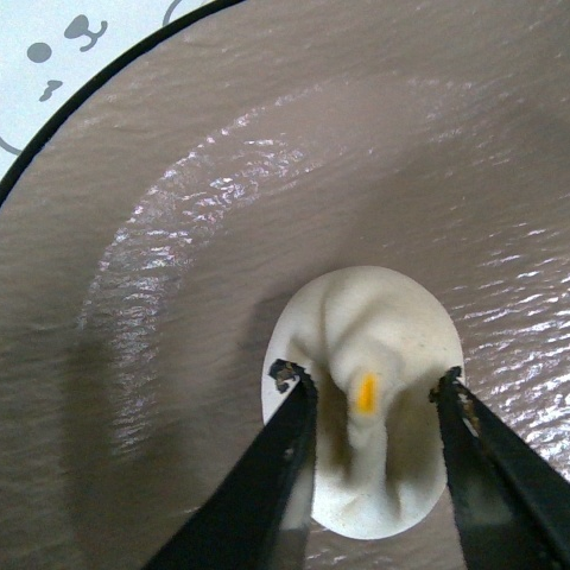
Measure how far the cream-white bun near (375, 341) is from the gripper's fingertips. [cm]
Approx. 1.3 centimeters
